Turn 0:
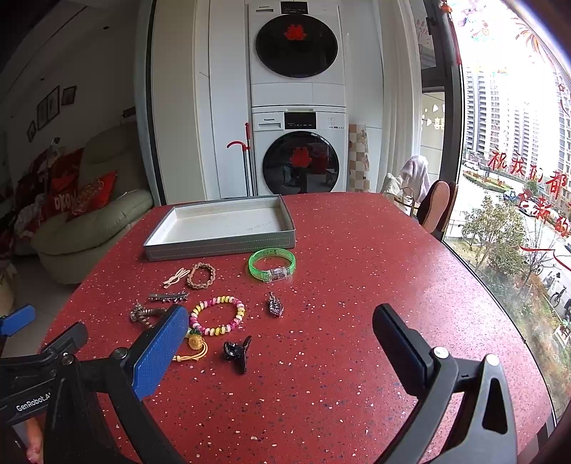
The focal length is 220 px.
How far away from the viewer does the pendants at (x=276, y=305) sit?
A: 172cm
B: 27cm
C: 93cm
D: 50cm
B

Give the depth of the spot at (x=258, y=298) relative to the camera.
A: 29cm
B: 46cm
A

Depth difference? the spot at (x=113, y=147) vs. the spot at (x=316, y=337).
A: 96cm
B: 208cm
A

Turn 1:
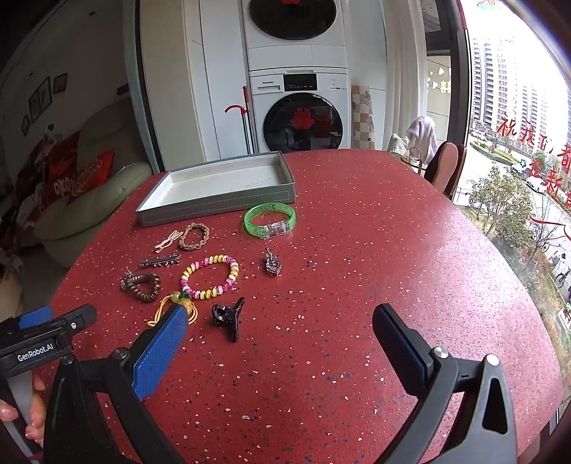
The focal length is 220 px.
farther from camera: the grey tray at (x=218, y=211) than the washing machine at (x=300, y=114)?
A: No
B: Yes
A

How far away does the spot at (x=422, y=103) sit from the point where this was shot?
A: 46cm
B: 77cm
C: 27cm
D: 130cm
B

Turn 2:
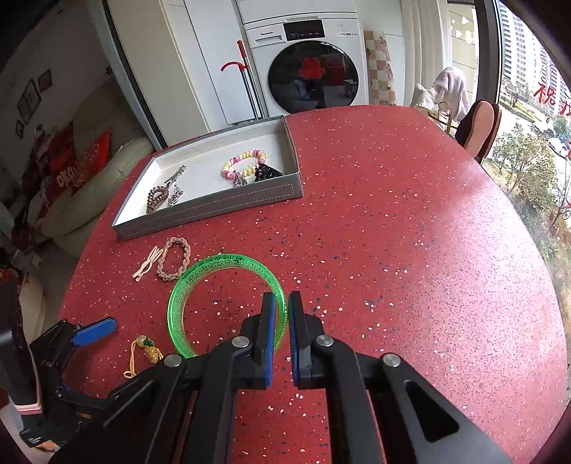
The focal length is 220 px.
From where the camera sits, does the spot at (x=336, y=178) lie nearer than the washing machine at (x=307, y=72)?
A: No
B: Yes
B

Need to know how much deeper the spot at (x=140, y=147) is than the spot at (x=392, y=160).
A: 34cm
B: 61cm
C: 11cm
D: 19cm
B

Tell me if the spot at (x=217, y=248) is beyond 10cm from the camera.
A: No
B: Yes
B

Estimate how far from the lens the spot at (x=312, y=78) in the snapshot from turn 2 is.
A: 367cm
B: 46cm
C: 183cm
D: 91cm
D

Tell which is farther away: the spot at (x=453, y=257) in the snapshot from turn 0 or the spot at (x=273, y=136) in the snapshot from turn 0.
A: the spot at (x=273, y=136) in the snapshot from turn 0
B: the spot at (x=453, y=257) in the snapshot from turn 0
A

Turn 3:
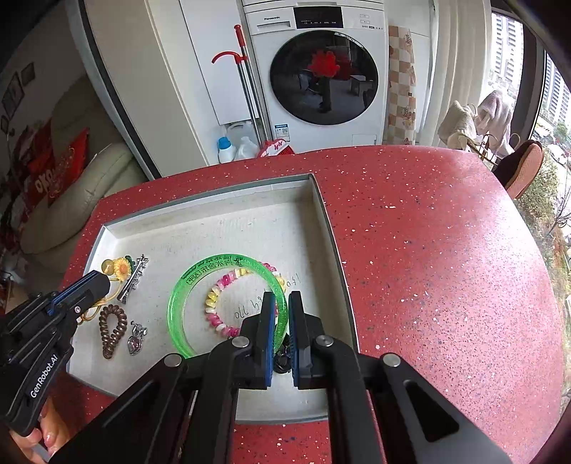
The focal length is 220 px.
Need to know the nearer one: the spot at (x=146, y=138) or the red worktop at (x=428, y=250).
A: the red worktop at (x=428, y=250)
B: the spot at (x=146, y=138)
A

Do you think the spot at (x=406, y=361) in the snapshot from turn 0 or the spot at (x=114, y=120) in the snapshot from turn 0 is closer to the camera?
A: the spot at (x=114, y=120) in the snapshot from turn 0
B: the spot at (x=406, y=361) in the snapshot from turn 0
B

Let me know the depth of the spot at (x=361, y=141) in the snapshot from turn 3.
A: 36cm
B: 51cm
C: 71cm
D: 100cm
D

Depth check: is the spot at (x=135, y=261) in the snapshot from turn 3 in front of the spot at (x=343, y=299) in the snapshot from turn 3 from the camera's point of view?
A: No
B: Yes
A

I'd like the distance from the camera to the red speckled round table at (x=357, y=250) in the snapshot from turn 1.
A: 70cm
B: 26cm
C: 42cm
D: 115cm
B

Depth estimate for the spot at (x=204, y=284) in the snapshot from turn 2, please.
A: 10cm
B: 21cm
B

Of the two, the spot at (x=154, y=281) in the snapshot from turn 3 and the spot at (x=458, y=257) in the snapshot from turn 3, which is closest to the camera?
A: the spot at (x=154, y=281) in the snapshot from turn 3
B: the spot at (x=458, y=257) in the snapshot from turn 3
B

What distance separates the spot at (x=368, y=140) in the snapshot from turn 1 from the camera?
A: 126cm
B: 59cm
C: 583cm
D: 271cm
A

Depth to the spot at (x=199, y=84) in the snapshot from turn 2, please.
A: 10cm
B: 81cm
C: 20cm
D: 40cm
B

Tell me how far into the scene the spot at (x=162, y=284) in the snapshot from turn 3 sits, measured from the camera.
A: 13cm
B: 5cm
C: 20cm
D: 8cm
C

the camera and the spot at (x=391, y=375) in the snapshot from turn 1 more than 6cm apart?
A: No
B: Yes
B

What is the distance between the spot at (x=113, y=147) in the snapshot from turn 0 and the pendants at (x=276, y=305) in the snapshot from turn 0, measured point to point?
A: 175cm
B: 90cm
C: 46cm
A

